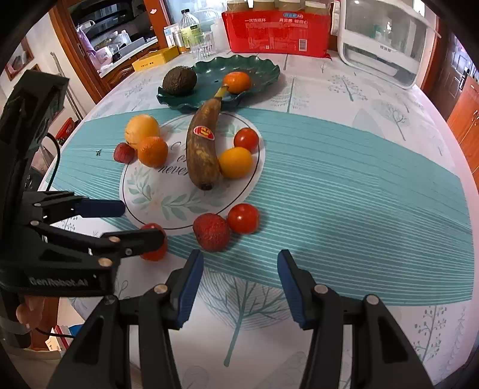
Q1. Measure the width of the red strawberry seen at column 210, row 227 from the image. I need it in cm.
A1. Roughly 2.8 cm.

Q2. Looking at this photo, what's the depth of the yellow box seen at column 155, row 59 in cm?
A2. I'd estimate 46.0 cm.

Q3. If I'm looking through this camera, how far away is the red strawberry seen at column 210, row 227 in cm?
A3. That's 14.2 cm.

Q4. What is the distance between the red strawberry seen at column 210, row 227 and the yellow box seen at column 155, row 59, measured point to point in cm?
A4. Close to 70.4 cm.

